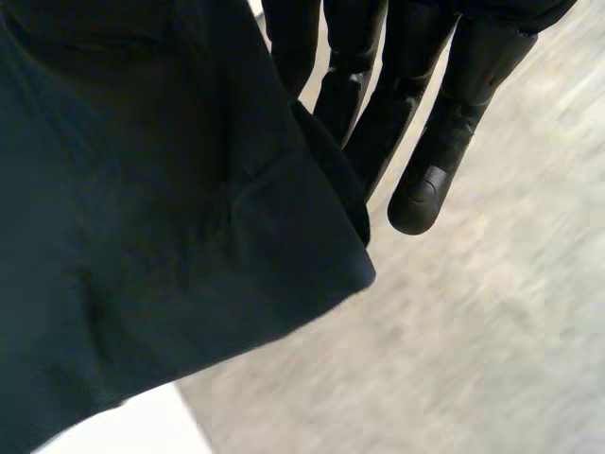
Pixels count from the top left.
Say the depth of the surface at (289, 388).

Approximately 665 mm

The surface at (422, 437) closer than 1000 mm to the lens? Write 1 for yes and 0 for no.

1

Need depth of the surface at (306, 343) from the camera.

Approximately 679 mm

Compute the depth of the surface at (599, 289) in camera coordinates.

Approximately 568 mm

